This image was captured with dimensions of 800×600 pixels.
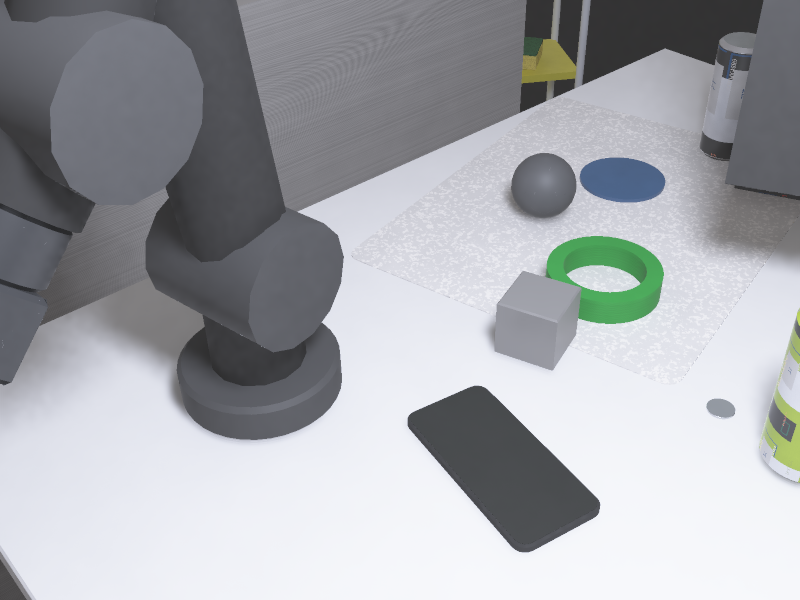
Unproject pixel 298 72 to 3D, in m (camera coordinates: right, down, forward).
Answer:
(-0.137, -0.307, 1.287)

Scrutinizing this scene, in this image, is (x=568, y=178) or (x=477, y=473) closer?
(x=477, y=473)

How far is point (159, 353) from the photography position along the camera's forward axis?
32.89 inches

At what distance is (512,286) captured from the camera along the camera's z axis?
81.1 cm

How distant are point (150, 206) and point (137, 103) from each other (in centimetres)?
74.1

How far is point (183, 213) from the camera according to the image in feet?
2.137

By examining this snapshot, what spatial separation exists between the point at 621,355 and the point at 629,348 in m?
0.013

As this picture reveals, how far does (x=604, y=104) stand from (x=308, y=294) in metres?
0.645

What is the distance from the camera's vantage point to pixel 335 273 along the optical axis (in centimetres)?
72.7

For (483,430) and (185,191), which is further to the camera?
(483,430)

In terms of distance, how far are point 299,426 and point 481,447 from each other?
0.470 ft

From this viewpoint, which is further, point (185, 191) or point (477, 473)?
point (477, 473)

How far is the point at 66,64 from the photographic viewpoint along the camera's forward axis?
18.30 inches

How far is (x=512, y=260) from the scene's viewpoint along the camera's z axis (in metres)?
0.936

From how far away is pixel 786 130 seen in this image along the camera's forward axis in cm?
74.3

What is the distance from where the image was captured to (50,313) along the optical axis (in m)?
1.199

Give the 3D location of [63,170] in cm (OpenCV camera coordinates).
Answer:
(-17.1, -6.6, 48.6)
